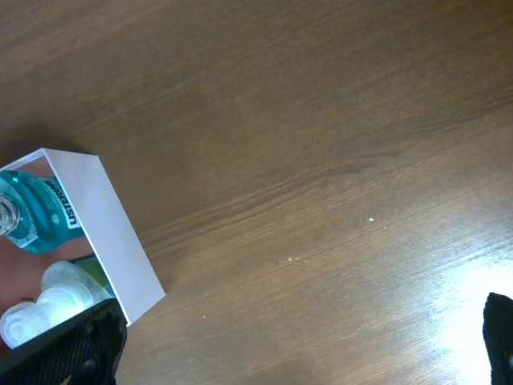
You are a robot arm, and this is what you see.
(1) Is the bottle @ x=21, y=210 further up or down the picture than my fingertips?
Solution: Up.
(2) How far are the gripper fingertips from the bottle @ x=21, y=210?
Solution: About 295mm.
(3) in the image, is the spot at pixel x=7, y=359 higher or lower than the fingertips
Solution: Lower.
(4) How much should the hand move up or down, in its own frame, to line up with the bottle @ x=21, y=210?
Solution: 62mm down.
